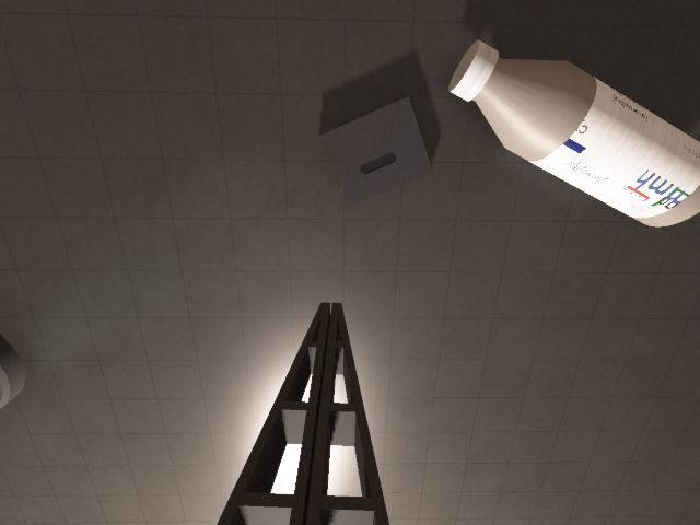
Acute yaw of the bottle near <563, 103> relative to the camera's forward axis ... 62°
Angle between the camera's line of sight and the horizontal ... 68°
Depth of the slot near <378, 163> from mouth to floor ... 0.2 inches
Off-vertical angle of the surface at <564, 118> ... 82°
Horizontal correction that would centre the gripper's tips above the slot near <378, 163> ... 2.1 inches
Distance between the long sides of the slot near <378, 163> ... 0.3 inches
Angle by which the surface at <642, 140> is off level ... 13°
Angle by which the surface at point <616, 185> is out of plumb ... 46°
